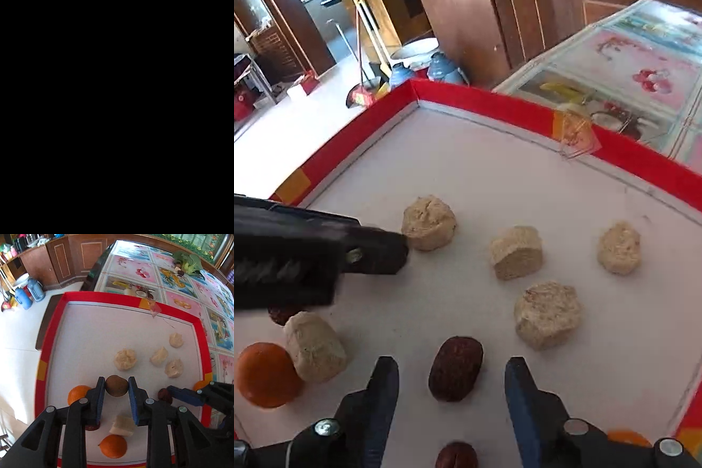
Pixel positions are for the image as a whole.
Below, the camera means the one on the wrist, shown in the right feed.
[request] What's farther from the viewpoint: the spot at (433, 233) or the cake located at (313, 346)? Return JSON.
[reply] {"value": "spot at (433, 233)"}
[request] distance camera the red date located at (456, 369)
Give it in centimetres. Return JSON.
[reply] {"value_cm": 11.3}
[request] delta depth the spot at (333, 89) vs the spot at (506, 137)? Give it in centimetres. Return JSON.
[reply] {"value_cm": 219.9}
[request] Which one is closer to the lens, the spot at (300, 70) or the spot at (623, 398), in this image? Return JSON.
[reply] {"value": "spot at (623, 398)"}
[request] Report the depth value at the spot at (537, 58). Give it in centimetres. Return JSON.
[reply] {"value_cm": 26.6}
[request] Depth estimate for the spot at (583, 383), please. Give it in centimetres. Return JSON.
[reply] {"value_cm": 11.2}
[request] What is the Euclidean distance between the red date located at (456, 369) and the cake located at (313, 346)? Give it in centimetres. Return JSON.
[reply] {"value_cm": 6.0}
